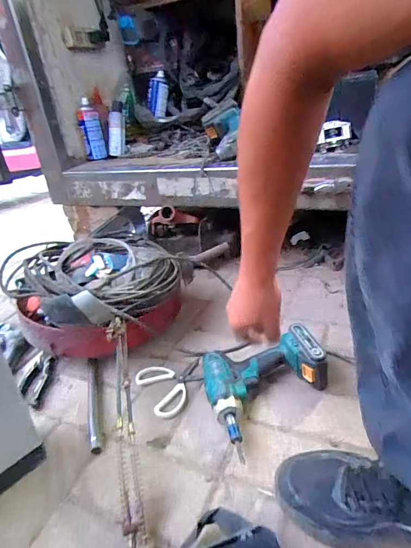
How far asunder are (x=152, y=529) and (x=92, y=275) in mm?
455

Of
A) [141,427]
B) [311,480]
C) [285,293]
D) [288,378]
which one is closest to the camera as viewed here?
[311,480]

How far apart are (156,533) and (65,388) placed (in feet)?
1.12

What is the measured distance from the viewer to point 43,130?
1.04 meters

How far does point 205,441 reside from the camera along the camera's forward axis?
0.56 meters

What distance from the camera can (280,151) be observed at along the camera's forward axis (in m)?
0.34

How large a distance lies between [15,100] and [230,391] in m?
0.96

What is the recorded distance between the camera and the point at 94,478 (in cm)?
52.4

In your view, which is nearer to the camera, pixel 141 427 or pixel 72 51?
pixel 141 427

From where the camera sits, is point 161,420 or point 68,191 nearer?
point 161,420

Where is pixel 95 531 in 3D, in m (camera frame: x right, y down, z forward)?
(-0.141, 0.329, 0.456)

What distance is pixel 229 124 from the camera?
102.5 cm

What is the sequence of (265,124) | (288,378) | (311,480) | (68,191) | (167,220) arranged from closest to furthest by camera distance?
(265,124)
(311,480)
(288,378)
(167,220)
(68,191)

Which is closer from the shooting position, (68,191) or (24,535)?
(24,535)

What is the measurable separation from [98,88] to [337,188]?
0.83m

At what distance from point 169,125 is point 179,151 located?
0.14 metres

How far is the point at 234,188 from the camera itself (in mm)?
883

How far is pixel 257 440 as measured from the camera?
0.54m

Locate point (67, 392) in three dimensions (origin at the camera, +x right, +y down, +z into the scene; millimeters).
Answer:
(-266, 228, 685)

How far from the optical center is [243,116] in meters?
0.32

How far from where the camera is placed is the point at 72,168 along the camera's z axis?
1096 millimetres

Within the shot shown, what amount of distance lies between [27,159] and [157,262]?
1.54 m

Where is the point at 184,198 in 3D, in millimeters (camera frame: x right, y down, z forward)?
(-57, -201, 947)
